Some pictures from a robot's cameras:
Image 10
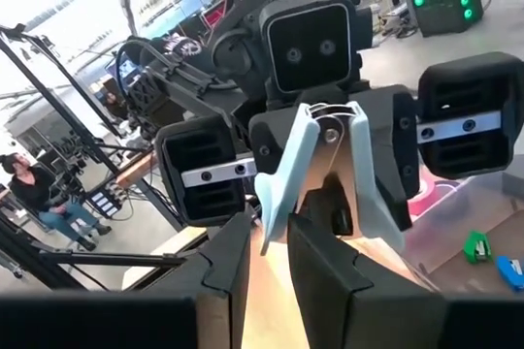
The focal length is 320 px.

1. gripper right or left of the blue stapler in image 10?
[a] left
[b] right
a
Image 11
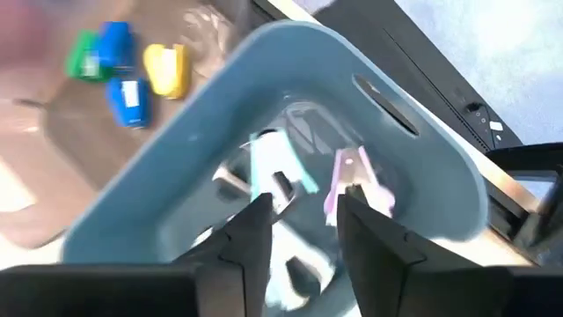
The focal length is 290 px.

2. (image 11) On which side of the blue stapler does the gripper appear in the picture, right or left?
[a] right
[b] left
a
